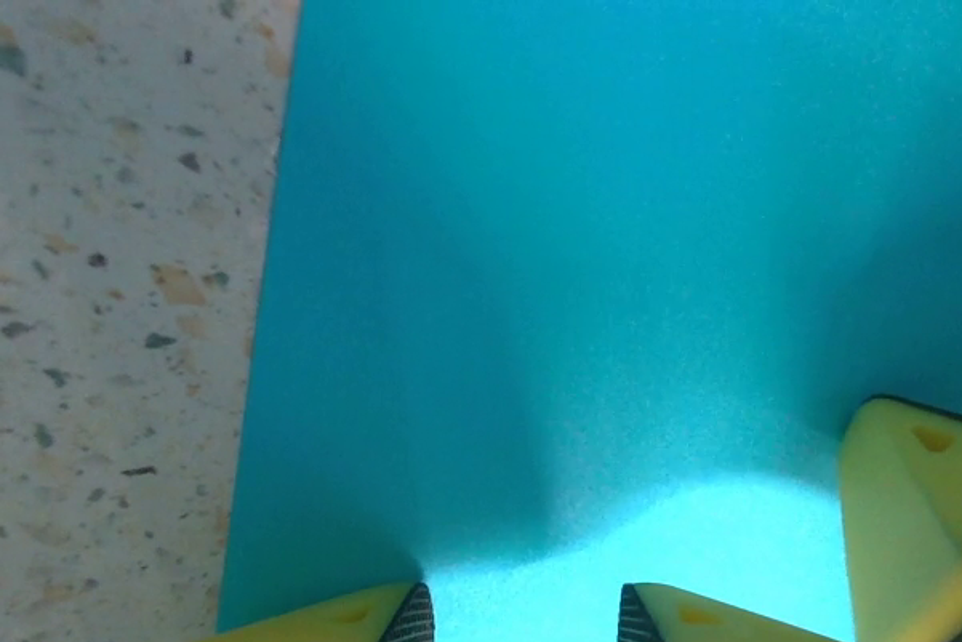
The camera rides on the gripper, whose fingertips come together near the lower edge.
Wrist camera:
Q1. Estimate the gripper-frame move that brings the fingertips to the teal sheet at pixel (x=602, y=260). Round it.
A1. Right by 1 cm; up by 5 cm; forward by 2 cm.

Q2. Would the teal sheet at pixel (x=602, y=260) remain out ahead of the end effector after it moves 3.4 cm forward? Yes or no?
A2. No.

